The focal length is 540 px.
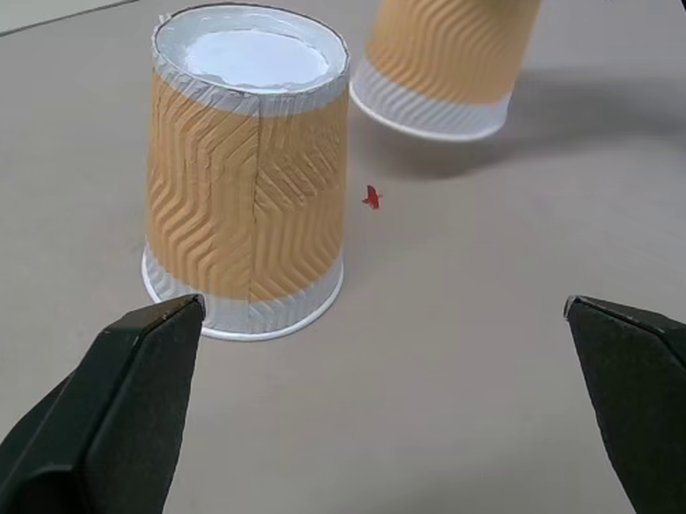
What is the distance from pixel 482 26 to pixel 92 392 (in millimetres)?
206

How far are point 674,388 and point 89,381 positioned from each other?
0.08 metres

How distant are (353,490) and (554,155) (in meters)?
0.23

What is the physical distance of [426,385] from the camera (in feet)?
0.62

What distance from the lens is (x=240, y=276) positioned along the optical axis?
17.7 centimetres

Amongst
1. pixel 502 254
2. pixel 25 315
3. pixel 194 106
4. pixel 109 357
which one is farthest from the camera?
pixel 502 254

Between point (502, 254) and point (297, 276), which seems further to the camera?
point (502, 254)

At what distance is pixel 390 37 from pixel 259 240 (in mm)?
117

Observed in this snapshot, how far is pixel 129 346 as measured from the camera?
73 mm

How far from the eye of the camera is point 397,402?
182 millimetres

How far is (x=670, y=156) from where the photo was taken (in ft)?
1.07

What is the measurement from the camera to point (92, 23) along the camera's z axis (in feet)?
1.10

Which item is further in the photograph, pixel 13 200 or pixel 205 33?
pixel 13 200

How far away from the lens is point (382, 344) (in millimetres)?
198

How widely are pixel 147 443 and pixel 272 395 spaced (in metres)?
0.11

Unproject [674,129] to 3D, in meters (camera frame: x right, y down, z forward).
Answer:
(0.212, -0.082, 0.349)

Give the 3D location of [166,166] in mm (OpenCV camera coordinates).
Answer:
(-52, -27, 161)

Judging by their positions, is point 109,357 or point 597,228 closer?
point 109,357

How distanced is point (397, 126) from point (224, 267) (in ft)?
0.38

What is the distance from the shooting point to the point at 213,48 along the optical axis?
0.502 ft

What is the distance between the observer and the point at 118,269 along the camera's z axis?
0.673 ft

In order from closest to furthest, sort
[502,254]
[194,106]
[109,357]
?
[109,357], [194,106], [502,254]

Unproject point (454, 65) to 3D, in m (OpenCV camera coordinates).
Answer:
(0.046, -0.079, 0.227)
